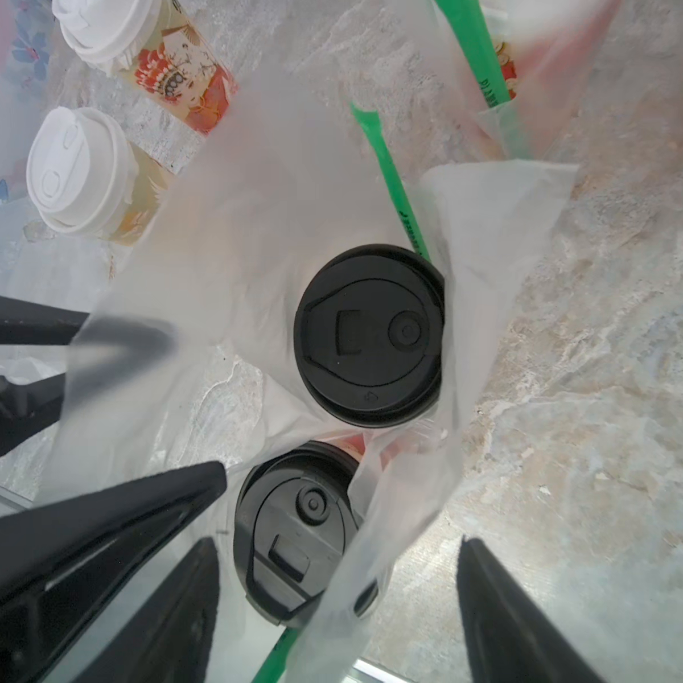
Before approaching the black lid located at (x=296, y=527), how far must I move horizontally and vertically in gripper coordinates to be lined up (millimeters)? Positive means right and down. -26, 78
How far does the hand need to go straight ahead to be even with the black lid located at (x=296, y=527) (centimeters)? 7
